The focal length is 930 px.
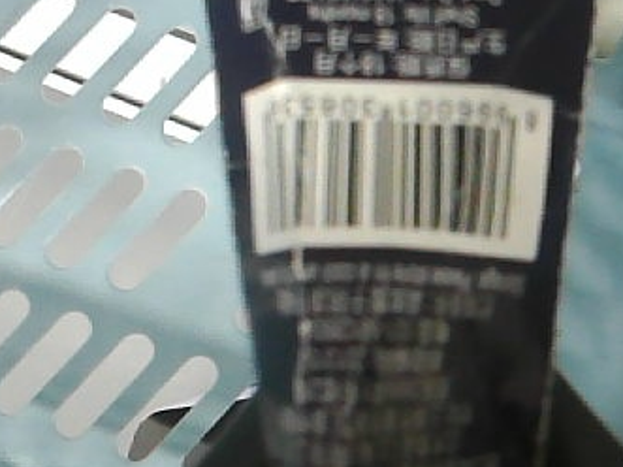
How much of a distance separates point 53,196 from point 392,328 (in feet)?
0.666

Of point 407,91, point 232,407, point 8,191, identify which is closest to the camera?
point 407,91

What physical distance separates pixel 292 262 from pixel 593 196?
171 mm

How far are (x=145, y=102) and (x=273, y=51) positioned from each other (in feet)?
0.620

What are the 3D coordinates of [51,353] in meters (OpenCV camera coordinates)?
(-0.070, 0.033, 0.265)

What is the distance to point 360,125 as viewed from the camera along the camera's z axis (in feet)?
0.262

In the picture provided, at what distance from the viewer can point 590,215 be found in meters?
0.236

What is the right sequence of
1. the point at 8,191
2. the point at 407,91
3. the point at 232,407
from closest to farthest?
the point at 407,91
the point at 232,407
the point at 8,191

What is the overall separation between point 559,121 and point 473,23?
11mm

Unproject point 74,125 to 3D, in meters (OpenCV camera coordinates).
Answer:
(-0.066, -0.030, 0.269)

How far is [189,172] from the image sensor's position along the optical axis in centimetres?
25.9

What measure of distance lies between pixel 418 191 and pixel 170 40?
19.4 cm

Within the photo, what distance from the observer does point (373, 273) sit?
82 millimetres

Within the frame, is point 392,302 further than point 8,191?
No

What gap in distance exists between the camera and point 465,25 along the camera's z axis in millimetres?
78

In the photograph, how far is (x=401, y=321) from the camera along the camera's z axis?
8.3 cm

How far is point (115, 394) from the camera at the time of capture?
259 millimetres

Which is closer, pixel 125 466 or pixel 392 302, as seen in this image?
pixel 392 302

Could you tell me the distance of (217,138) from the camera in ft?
0.842

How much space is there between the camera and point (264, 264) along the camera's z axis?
83 millimetres

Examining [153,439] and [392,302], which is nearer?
[392,302]

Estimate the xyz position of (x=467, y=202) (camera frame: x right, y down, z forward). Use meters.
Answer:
(0.014, -0.003, 0.081)

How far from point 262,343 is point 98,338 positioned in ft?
0.618
